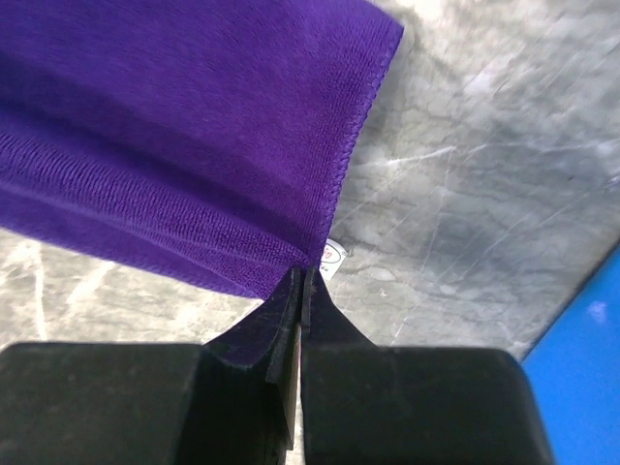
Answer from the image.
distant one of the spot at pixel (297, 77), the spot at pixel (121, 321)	the spot at pixel (121, 321)
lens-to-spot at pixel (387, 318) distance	224 millimeters
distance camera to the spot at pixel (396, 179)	185 millimeters
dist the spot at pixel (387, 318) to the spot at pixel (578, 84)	149 millimeters
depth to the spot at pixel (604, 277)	200 millimeters
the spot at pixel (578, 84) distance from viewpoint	165 millimeters
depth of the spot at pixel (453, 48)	159 millimeters
